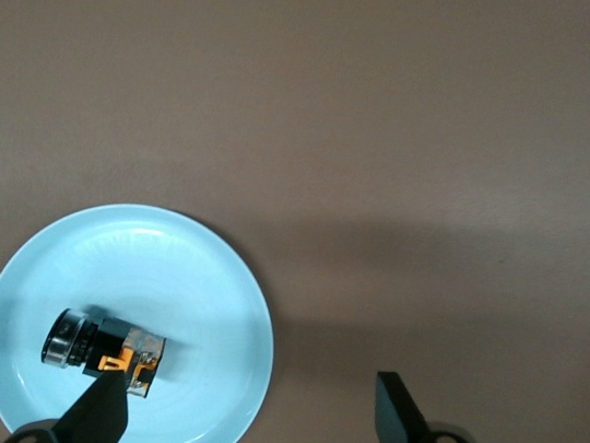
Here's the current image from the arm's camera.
Q1. Checking: how far is the pale blue plate at (177, 284) from pixel (416, 365)? A rough figure will do. Reply in plain English.
A1. Straight-line distance, the pale blue plate at (177, 284) to pixel (416, 365): 0.17 m.

Q2. Which one's nearer, the orange switch at (105, 352) or pixel (416, 365)? Answer in a sentence.
A2. Between pixel (416, 365) and the orange switch at (105, 352), the nearer to the camera turns out to be the orange switch at (105, 352).

Q3. Give me the direct distance from pixel (509, 313) to the orange switch at (105, 352). A rough figure will do. Answer in a sentence.
A3. Between pixel (509, 313) and the orange switch at (105, 352), the distance is 0.27 m.

